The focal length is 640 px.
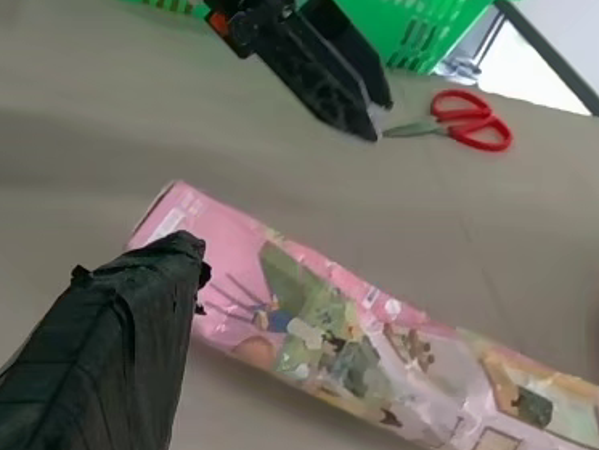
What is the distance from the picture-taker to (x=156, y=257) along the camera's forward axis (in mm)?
90

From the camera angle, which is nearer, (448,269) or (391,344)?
(391,344)

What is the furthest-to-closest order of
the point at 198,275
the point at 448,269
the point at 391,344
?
1. the point at 448,269
2. the point at 391,344
3. the point at 198,275

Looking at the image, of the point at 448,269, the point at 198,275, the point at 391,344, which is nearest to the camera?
the point at 198,275

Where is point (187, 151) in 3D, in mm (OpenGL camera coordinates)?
(-74, 49, -431)

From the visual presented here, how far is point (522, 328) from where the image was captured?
15.97 inches

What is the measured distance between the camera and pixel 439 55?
0.642m

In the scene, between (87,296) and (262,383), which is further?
(262,383)

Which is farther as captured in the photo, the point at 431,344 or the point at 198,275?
the point at 431,344

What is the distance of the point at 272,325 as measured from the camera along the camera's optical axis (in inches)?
11.84

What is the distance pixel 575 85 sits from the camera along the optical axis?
97.4 centimetres

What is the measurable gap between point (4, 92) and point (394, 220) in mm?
274

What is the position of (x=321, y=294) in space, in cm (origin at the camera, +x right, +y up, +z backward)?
(1.2, -3.4, -31.2)

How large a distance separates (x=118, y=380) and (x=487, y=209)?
462mm

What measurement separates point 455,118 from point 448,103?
0.086 feet

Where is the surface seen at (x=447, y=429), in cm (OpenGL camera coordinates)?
(7.0, -9.6, -29.0)

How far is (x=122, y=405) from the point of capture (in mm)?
70

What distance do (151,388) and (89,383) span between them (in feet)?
0.062

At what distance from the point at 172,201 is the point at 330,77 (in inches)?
3.85

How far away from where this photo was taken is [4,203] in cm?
35.3

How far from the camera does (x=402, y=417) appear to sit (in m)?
0.293

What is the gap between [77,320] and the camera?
0.069m

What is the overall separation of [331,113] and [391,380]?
136mm
